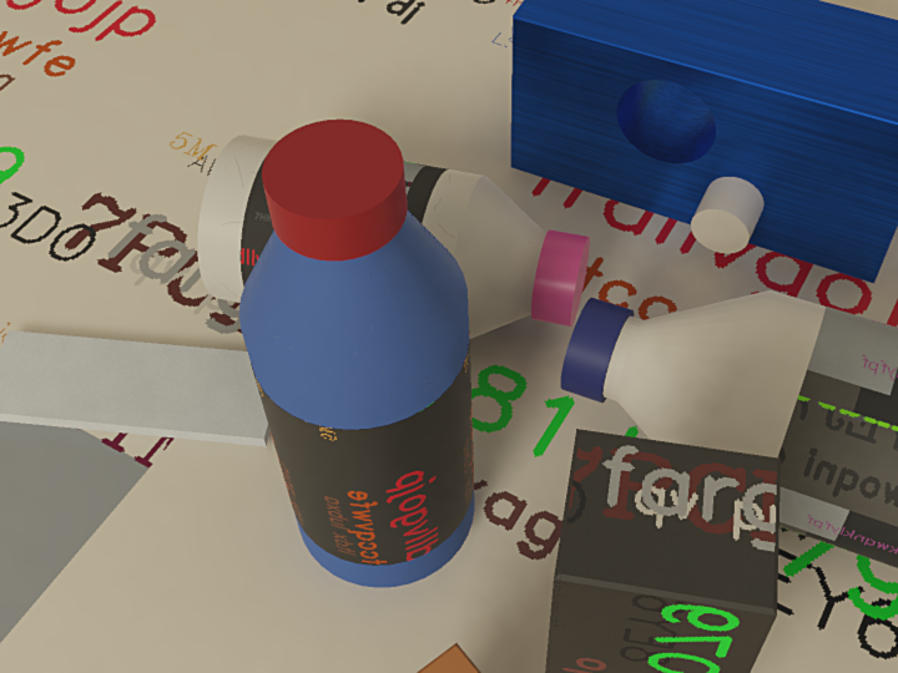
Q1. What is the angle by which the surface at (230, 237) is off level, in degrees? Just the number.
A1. 53

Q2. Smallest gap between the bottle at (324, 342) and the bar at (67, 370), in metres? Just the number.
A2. 0.018

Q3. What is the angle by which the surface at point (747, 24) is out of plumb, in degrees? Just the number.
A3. 90

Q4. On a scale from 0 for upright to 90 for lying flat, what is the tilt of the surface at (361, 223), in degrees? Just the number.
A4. 0

